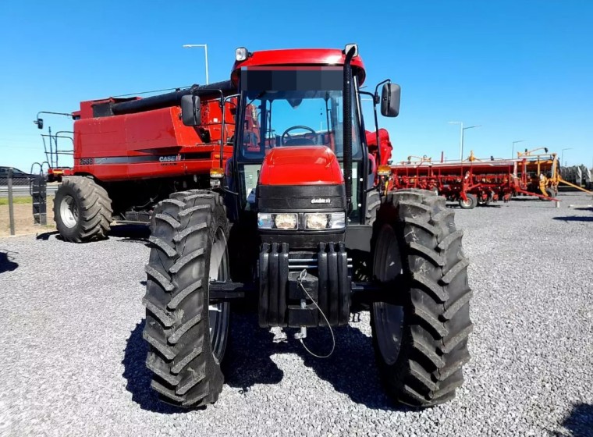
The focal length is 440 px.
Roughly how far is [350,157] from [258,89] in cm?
131

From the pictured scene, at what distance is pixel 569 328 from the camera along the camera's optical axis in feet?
14.9

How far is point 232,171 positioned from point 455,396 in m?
2.60

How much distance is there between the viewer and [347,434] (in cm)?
275

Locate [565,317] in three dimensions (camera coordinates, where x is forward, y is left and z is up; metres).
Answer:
(4.90, -3.01, -1.11)

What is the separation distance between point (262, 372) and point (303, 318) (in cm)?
101

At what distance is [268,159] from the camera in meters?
3.31

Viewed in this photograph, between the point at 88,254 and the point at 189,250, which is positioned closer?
the point at 189,250

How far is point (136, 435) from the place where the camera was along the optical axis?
2.78 meters

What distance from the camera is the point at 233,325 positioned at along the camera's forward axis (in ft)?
15.3

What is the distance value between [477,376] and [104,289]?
502 cm

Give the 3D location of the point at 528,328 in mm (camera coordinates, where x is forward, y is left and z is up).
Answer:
(4555, -2415, -1149)

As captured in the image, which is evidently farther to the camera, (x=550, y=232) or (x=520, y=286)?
(x=550, y=232)

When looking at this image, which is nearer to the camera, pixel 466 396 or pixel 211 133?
pixel 466 396

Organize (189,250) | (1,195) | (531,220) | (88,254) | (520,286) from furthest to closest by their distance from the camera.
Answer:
(1,195) → (531,220) → (88,254) → (520,286) → (189,250)

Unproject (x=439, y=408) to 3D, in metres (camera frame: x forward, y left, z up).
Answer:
(3.00, -0.98, -1.30)

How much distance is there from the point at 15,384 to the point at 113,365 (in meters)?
0.72

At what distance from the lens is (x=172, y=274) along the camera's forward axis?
8.89 ft

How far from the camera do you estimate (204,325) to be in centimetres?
279

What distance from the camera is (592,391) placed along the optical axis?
323 centimetres

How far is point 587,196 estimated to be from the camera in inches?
1122

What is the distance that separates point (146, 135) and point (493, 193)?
17.9 meters

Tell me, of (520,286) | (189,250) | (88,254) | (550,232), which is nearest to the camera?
(189,250)
